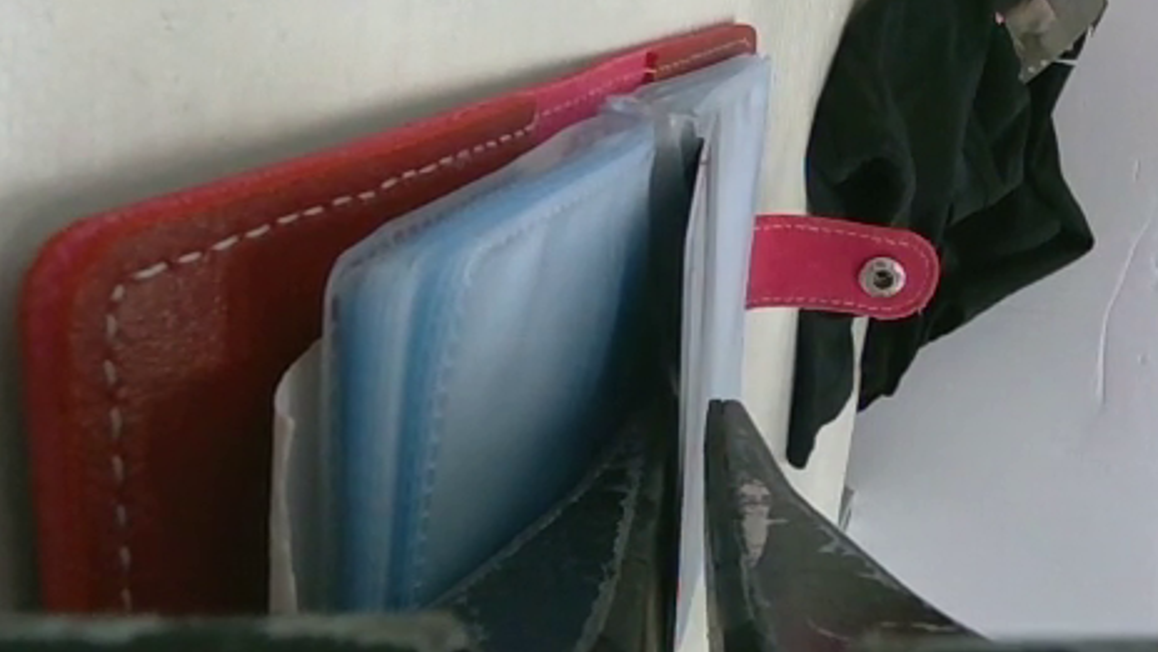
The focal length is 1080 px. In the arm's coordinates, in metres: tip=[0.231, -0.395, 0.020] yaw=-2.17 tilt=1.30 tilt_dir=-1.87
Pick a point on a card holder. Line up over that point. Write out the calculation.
Card holder: at (200, 333)
Going straight down, the gripper lands at: (598, 381)
Gap right in the picture: about -0.063 m
Gap up in the picture: about 0.057 m
Picture right, in the arm's axes = (cos(yaw), sin(yaw)) = (cos(-2.17), sin(-2.17)) = (-0.564, -0.826)
Picture up, in the arm's axes = (-sin(yaw), cos(yaw)) = (0.826, -0.564)
Move = gap right * picture right + gap up * picture up = -0.063 * (-0.564, -0.826) + 0.057 * (0.826, -0.564) = (0.083, 0.020) m
Goal = tip + move = (0.231, -0.395) + (0.083, 0.020) = (0.314, -0.375) m
Length of the move = sqrt(0.083^2 + 0.020^2) = 0.085 m
Lined up already (within 0.02 m)? 0.085 >= 0.02, so no
